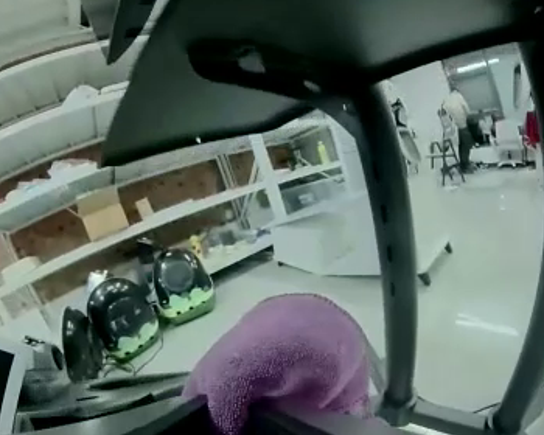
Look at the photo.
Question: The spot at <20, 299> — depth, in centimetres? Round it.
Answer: 114 centimetres.

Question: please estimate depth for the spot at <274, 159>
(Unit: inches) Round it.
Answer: 107 inches.

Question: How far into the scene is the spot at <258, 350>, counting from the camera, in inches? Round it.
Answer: 3 inches.

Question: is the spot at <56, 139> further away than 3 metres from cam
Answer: No.

